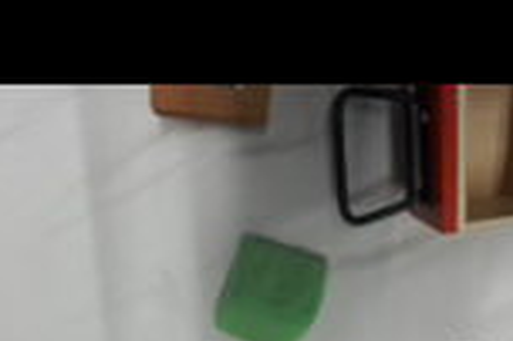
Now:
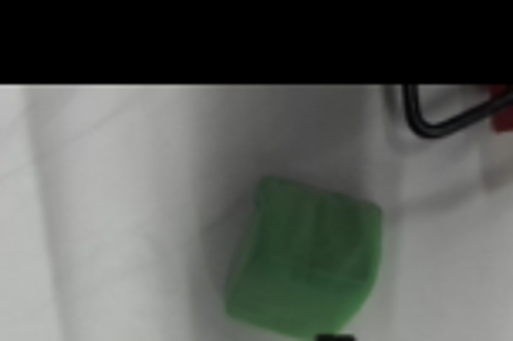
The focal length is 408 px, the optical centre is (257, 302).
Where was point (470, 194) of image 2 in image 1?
[394, 256]
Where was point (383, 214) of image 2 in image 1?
[328, 267]
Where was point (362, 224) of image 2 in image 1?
[312, 275]
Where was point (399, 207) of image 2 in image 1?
[342, 262]
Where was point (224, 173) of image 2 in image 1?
[218, 230]
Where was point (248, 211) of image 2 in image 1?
[234, 257]
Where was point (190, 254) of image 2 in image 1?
[191, 284]
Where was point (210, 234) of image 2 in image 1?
[206, 271]
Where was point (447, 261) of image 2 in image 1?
[375, 302]
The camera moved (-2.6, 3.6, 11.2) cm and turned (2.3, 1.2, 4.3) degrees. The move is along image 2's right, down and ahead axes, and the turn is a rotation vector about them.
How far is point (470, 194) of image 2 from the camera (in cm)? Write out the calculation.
In image 1: (394, 256)
Lens distortion: small
Corrected for the turn = (394, 256) rotated by (-2.3, -1.2, -4.3) degrees = (381, 263)
Parallax in x = 381 - 470 = -89 px
Pixels from centre = 381 - 257 = 124 px
Depth = (focal length * move right - pixels from centre * move ahead) / parallax = (408 * (-2.6) - 124 * 11.2) / (-89) = (-1060.8 - 1388.8) / (-89) = -2449.6 / (-89) = 27.5 cm
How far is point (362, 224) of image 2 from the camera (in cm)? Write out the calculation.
In image 1: (312, 275)
Lens distortion: small
Corrected for the turn = (312, 275) rotated by (-2.3, -1.2, -4.3) degrees = (302, 288)
Parallax in y = 288 - 224 = 64 px
Pixels from centre = 288 - 302 = -14 px
Depth = (focal length * move down - pixels from centre * move ahead) / parallax = (408 * 3.6 - (-14) * 11.2) / 64 = (1468.8 - (-156.8)) / 64 = 1625.6 / 64 = 25.4 cm
